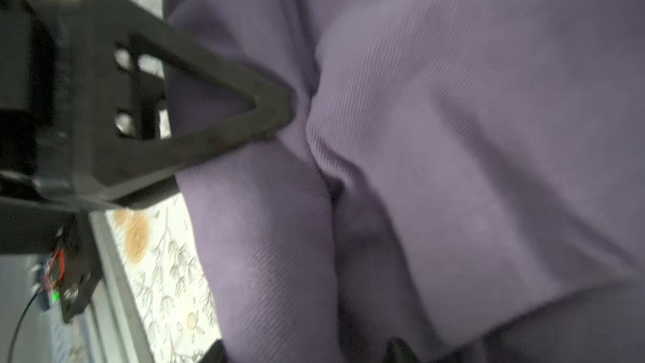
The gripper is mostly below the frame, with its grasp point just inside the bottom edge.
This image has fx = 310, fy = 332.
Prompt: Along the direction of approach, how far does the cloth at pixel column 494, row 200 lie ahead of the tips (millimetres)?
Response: 15 mm

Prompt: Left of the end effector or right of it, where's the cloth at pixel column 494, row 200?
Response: Right

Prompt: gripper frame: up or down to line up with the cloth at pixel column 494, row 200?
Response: Up

